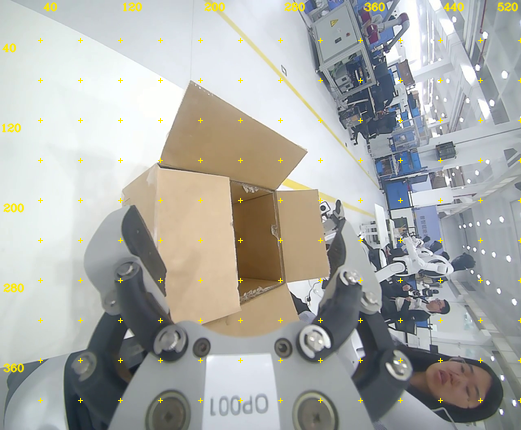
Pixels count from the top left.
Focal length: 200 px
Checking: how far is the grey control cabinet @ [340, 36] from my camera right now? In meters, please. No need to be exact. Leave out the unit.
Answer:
3.5
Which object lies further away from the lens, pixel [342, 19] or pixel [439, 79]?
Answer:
pixel [439, 79]
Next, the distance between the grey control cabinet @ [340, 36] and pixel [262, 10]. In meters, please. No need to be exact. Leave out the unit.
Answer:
2.1
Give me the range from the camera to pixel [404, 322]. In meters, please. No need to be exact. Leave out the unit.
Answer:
3.2
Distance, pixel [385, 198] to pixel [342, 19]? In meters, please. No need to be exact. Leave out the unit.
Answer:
5.8
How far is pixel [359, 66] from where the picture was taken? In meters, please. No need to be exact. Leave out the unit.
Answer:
3.9
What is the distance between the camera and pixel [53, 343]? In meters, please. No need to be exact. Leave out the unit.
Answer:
0.3
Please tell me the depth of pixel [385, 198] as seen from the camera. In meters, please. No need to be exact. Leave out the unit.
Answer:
7.0
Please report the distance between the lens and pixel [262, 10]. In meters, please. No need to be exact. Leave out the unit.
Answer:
2.4
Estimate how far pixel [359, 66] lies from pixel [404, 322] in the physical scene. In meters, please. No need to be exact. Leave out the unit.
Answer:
5.1
